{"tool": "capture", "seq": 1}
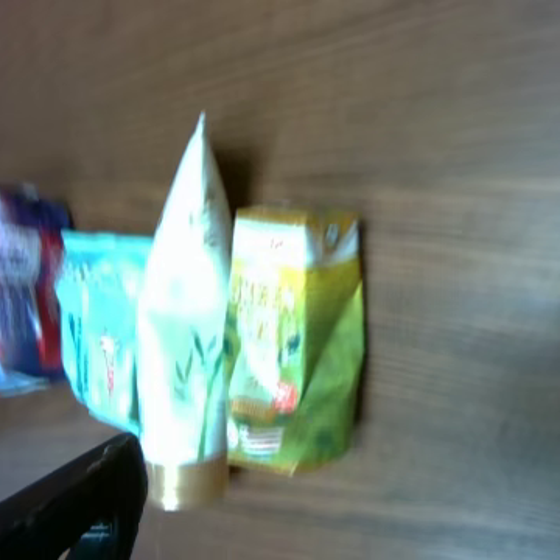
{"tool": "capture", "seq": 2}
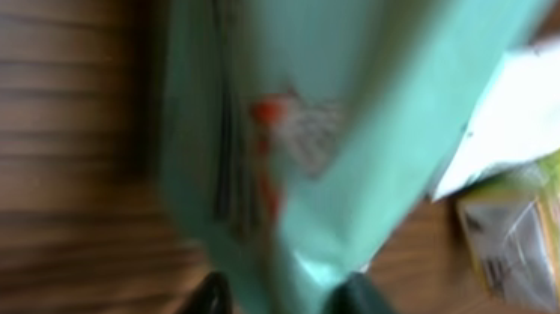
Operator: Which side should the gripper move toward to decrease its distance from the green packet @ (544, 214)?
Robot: Right.
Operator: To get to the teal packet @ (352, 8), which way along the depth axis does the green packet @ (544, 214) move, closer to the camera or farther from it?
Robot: Closer.
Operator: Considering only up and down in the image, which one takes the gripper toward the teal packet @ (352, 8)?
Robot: Up.
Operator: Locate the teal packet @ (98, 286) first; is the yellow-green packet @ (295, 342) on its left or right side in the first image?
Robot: Right.
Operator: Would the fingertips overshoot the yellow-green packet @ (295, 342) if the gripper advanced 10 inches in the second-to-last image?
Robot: Yes.
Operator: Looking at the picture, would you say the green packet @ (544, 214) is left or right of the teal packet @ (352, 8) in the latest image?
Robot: Right.
